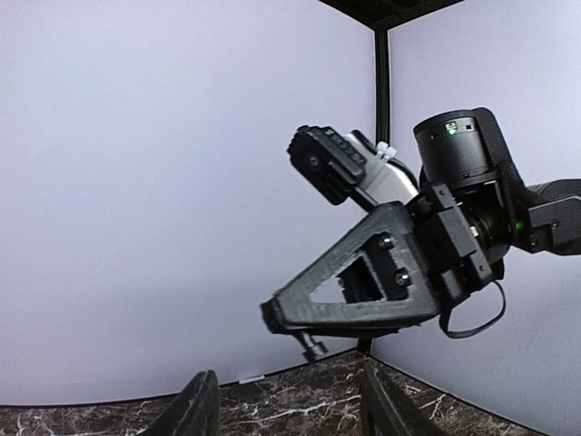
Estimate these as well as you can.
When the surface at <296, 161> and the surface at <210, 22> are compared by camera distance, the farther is the surface at <210, 22>.
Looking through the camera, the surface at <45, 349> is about 0.429 m away.
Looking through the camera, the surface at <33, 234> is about 0.418 m away.
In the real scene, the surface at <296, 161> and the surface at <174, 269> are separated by 0.433 m, point to point.
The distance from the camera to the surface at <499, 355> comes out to 0.517 m.
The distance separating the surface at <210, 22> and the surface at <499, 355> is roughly 0.939 m.
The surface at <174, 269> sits 0.565 m from the camera.
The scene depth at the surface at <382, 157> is 0.193 m.
